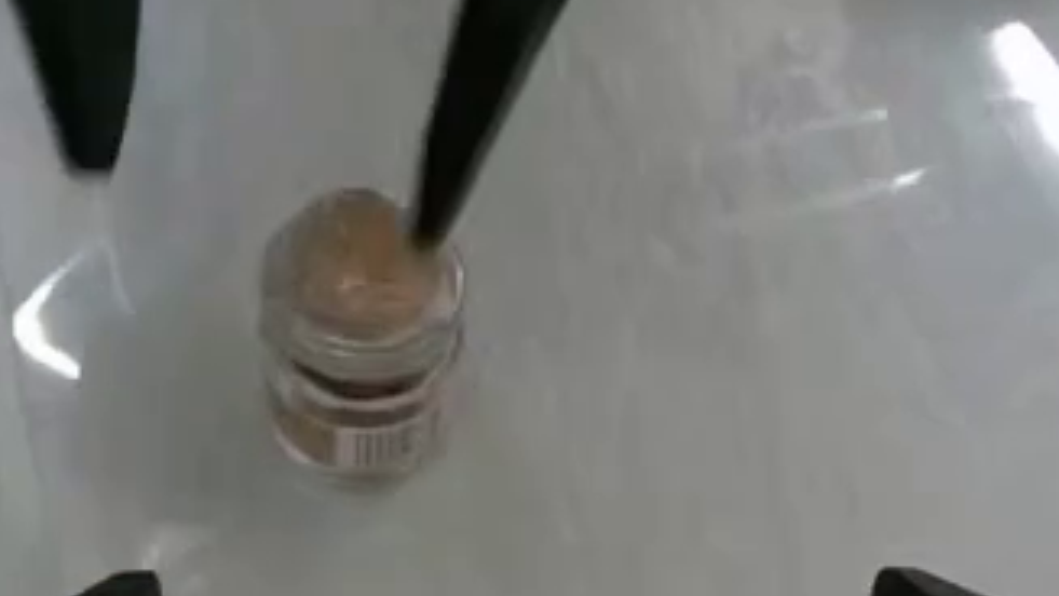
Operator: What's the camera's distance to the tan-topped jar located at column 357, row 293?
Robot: around 18.3 cm
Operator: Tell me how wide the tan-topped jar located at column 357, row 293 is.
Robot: around 3.6 cm
